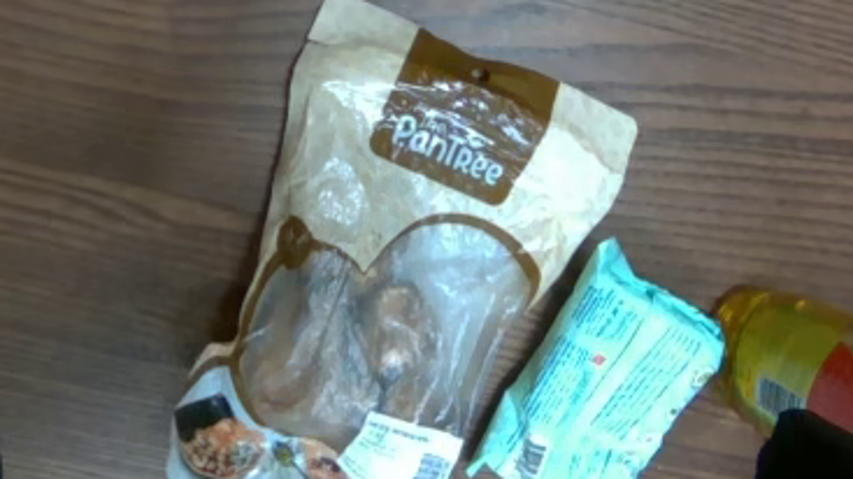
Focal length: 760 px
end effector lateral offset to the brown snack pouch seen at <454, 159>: 5 centimetres to the right
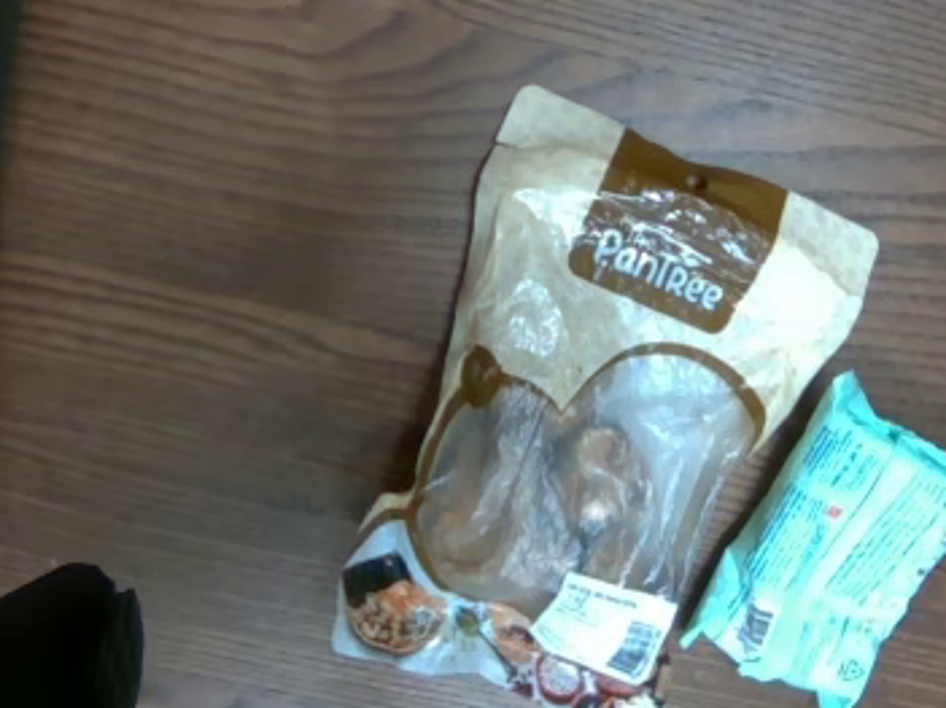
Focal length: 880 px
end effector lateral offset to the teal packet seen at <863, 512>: 12 centimetres to the right
